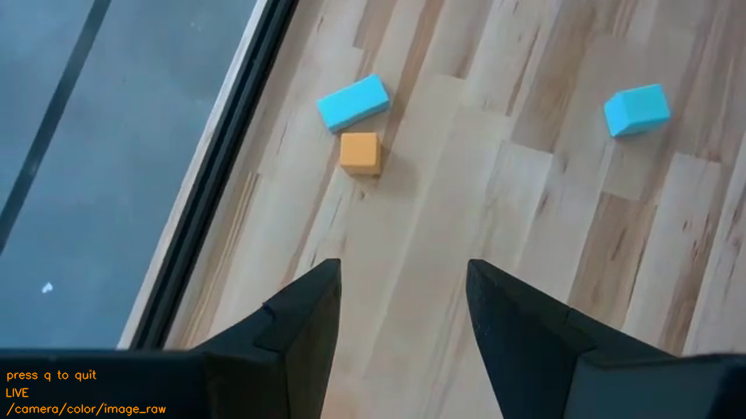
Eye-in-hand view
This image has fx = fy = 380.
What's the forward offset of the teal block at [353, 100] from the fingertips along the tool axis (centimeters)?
25.7 centimetres

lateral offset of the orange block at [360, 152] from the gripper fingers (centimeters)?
Left by 2.3 centimetres

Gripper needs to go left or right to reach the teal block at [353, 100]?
Left

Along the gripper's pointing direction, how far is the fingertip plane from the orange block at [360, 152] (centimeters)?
21.8 centimetres

